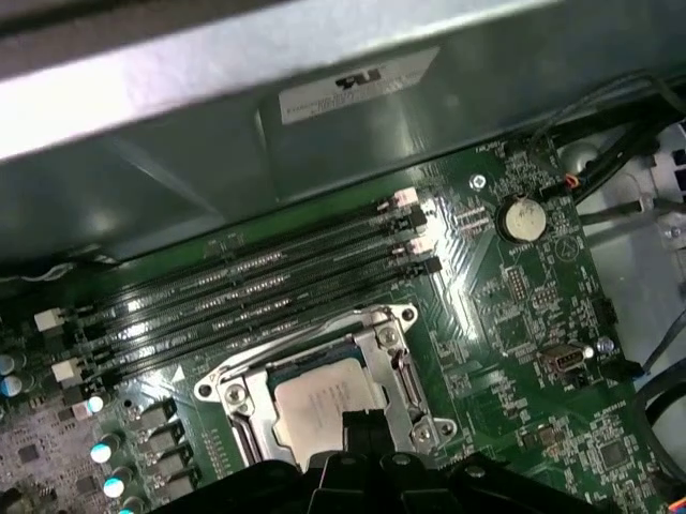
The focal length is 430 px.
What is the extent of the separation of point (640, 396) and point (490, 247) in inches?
3.62

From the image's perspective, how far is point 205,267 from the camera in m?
0.18

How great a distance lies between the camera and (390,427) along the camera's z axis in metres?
0.18

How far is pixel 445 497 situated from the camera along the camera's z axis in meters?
0.09

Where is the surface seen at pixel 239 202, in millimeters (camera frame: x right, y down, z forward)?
(-36, -21, 153)

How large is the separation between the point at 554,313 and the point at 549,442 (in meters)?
0.06

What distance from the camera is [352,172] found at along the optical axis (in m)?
0.17

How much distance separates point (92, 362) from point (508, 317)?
180mm

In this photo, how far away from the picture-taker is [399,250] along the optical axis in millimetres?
186

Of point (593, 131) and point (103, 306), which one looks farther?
point (593, 131)

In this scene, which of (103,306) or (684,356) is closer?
(103,306)

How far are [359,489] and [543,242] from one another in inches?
6.13

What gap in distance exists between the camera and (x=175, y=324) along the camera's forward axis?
0.18 meters

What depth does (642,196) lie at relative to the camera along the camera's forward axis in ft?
0.72

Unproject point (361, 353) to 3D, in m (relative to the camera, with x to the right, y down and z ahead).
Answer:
(0.009, 0.040, 0.183)

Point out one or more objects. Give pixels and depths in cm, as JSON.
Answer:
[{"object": "cpu cover", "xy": [403, 369], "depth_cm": 18.6}]

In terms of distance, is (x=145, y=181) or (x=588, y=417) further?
(x=588, y=417)

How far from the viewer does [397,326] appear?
0.617ft
